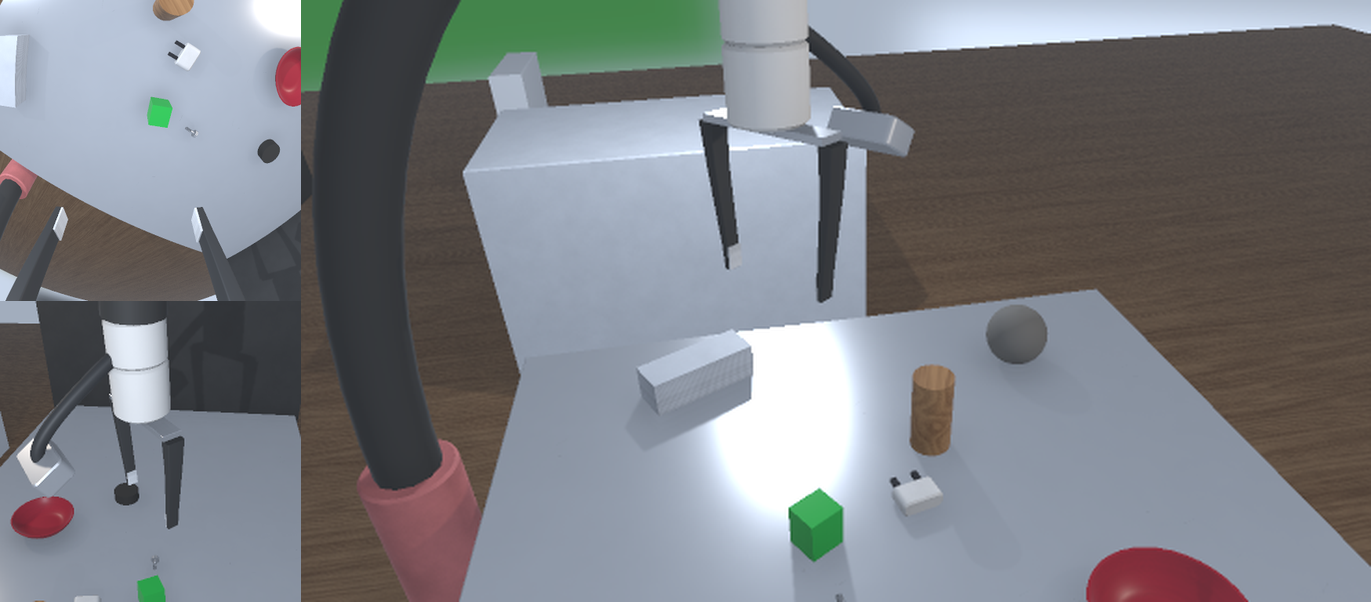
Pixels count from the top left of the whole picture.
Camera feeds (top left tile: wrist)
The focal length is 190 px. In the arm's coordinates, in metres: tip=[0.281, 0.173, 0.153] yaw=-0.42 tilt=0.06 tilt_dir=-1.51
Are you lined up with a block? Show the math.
Block: at (159, 112)
Spot straight below the gripper: (132, 98)
Error right in the picture ~ 0.043 m
Error up in the picture ~ -0.010 m
Picture right, in the arm's axes = (cos(yaw), sin(yaw)) = (cos(-0.42), sin(-0.42)) = (0.913, -0.408)
Picture up, in the arm's axes = (-sin(yaw), cos(yaw)) = (0.408, 0.913)
Move = error right * picture right + error up * picture up = 0.043 * (0.913, -0.408) + (-0.010) * (0.408, 0.913) = (0.035, -0.027) m
Goal = tip + move = (0.281, 0.173) + (0.035, -0.027) = (0.316, 0.146) m
Distance to move = sqrt(0.035**2 + (-0.027)**2) = 0.044 m
Lined up (within 0.02 m)? 0.044 >= 0.02, so no
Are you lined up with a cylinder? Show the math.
Cylinder: at (171, 8)
Spot straight below the gripper: (132, 98)
Error right in the picture ~ 0.050 m
Error up in the picture ~ 0.140 m
Picture right, in the arm's axes = (cos(yaw), sin(yaw)) = (cos(-0.42), sin(-0.42)) = (0.913, -0.408)
Picture up, in the arm's axes = (-sin(yaw), cos(yaw)) = (0.408, 0.913)
Move = error right * picture right + error up * picture up = 0.050 * (0.913, -0.408) + 0.140 * (0.408, 0.913) = (0.103, 0.107) m
Goal = tip + move = (0.281, 0.173) + (0.103, 0.107) = (0.384, 0.280) m
Distance to move = sqrt(0.103**2 + 0.107**2) = 0.149 m
Lined up (within 0.02 m)? 0.149 >= 0.02, so no
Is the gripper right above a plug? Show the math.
Plug: at (186, 55)
Spot straight below the gripper: (132, 98)
Error right in the picture ~ 0.085 m
Error up in the picture ~ 0.076 m
Picture right, in the arm's axes = (cos(yaw), sin(yaw)) = (cos(-0.42), sin(-0.42)) = (0.913, -0.408)
Picture up, in the arm's axes = (-sin(yaw), cos(yaw)) = (0.408, 0.913)
Move = error right * picture right + error up * picture up = 0.085 * (0.913, -0.408) + 0.076 * (0.408, 0.913) = (0.109, 0.035) m
Goal = tip + move = (0.281, 0.173) + (0.109, 0.035) = (0.390, 0.208) m
Distance to move = sqrt(0.109**2 + 0.035**2) = 0.114 m
Lined up (within 0.02 m)? 0.114 >= 0.02, so no
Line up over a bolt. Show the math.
Bolt: at (192, 132)
Spot straight below the gripper: (132, 98)
Error right in the picture ~ 0.111 m
Error up in the picture ~ -0.063 m
Picture right, in the arm's axes = (cos(yaw), sin(yaw)) = (cos(-0.42), sin(-0.42)) = (0.913, -0.408)
Picture up, in the arm's axes = (-sin(yaw), cos(yaw)) = (0.408, 0.913)
Move = error right * picture right + error up * picture up = 0.111 * (0.913, -0.408) + (-0.063) * (0.408, 0.913) = (0.076, -0.103) m
Goal = tip + move = (0.281, 0.173) + (0.076, -0.103) = (0.357, 0.070) m
Distance to move = sqrt(0.076**2 + (-0.103)**2) = 0.128 m
Lined up to begin with (within 0.02 m)? 0.128 >= 0.02, so no
